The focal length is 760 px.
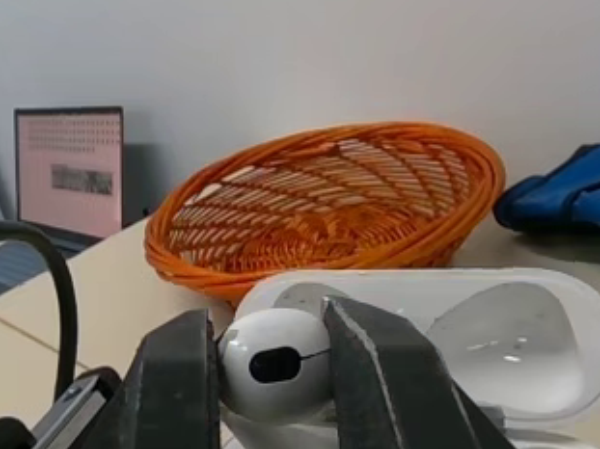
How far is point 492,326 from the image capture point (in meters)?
0.116

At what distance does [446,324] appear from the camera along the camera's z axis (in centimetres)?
11.5

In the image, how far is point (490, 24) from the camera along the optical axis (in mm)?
692

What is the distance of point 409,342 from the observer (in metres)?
0.083

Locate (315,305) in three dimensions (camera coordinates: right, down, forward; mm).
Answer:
(2, 12, 113)

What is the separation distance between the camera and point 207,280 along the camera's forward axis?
1.769ft

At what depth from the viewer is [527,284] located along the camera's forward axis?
115 mm

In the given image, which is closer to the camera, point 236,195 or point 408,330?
point 408,330

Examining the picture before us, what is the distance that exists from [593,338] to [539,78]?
61.4 cm

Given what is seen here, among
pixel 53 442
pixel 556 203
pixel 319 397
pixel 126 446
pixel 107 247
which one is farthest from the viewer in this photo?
pixel 107 247

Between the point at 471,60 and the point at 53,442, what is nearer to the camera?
the point at 53,442

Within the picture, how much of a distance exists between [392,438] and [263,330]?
1.18 inches

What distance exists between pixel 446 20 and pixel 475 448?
2.264 ft

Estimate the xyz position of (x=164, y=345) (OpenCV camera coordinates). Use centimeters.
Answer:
(-1.5, 1.3, 8.1)

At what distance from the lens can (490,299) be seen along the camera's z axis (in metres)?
0.116

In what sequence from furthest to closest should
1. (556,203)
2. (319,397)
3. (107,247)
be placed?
(107,247) → (556,203) → (319,397)

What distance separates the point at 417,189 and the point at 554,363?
60.3 centimetres

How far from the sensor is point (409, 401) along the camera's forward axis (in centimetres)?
7.3

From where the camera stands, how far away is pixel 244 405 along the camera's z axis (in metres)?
0.093

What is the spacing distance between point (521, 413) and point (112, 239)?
2.448ft

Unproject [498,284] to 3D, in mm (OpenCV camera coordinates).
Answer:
(29, 9, 116)

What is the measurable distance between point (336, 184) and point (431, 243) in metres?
0.217
